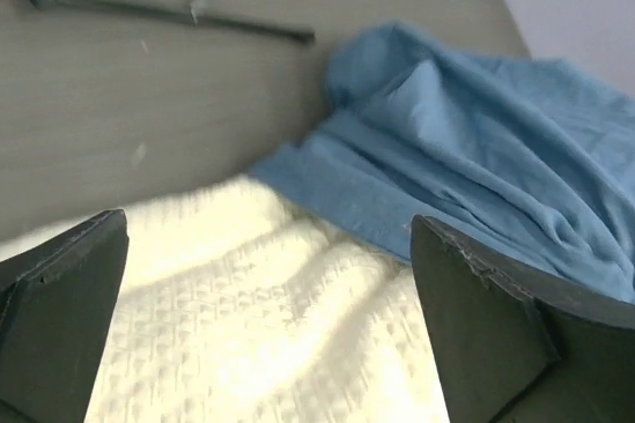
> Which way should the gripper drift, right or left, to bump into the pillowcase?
right
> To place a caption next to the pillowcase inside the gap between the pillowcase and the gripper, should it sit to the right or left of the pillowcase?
left
